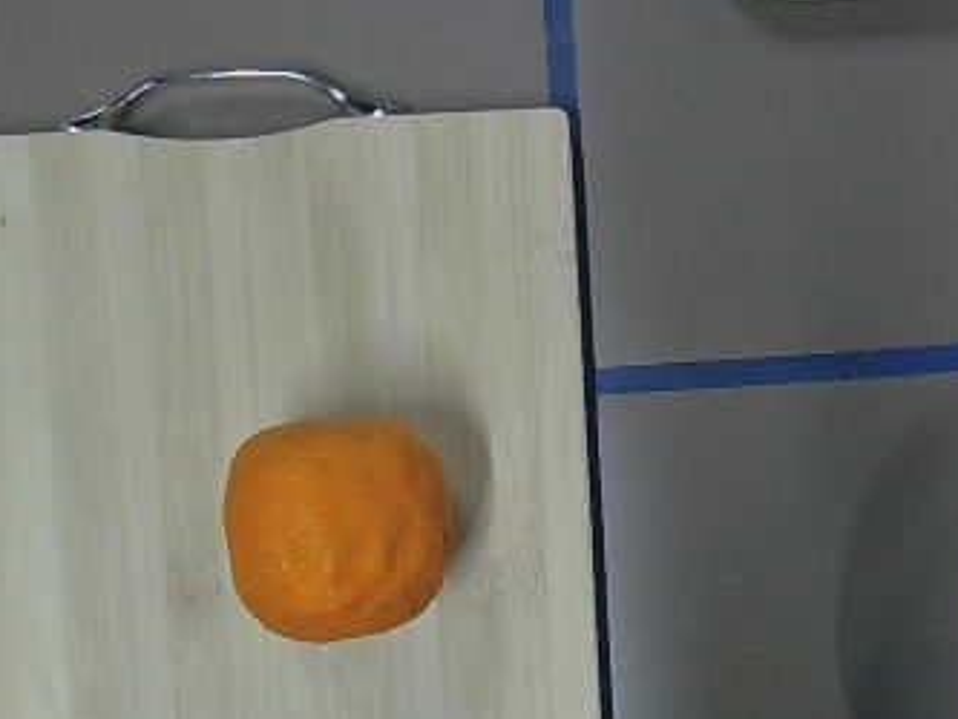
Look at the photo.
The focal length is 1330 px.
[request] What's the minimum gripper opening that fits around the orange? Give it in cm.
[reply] 7.0
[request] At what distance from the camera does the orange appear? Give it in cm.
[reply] 41.0
